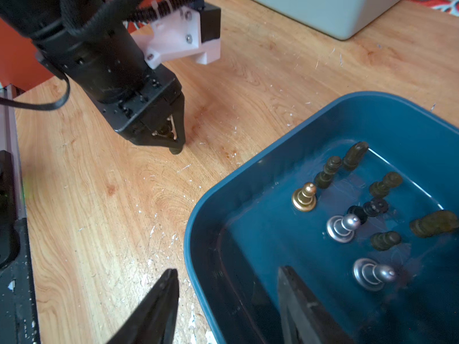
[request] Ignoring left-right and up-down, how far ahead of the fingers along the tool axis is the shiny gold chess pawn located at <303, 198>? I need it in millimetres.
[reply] around 110 millimetres
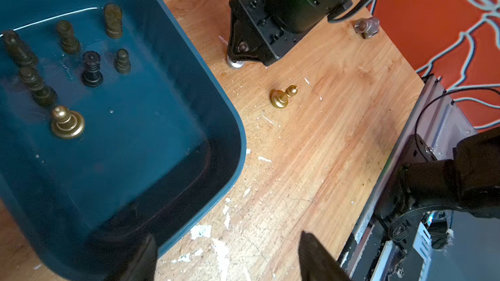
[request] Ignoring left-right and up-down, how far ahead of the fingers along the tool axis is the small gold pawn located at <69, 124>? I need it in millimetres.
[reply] around 108 millimetres
